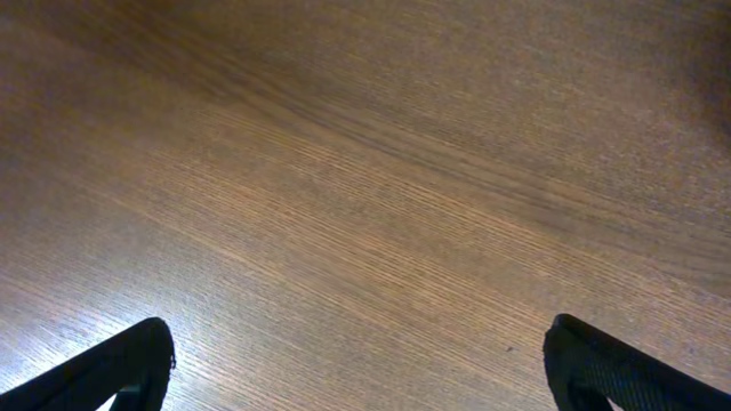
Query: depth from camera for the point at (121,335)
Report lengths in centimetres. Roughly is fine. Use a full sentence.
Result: The estimated depth of the point at (121,335) from the camera is 8 centimetres.
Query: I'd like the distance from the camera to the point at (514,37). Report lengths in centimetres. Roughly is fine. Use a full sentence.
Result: The estimated depth of the point at (514,37) from the camera is 26 centimetres.
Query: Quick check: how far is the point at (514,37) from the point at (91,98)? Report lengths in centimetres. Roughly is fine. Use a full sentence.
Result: Going straight from the point at (514,37) to the point at (91,98) covers 32 centimetres.
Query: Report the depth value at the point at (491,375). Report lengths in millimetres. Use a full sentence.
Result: The point at (491,375) appears at a camera distance of 225 millimetres.
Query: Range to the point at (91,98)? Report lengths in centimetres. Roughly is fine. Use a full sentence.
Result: The camera is separated from the point at (91,98) by 29 centimetres.
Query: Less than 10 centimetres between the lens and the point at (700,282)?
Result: no
